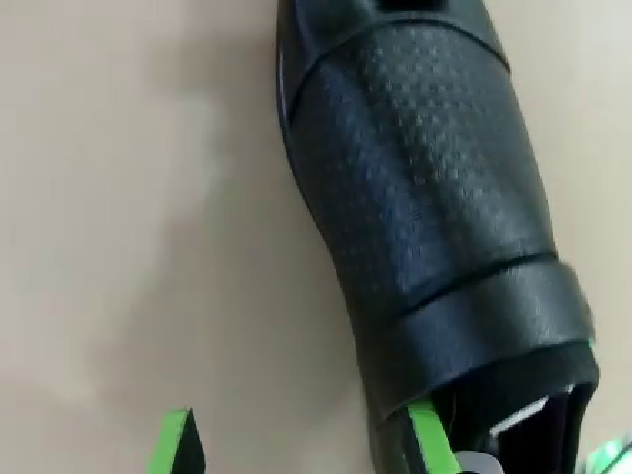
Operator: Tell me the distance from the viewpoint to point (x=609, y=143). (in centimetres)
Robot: 22.1cm from the camera.
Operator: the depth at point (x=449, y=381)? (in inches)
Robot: That's 5.1in.
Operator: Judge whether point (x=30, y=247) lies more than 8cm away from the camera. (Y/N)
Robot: Y
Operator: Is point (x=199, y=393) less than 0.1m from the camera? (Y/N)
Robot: N
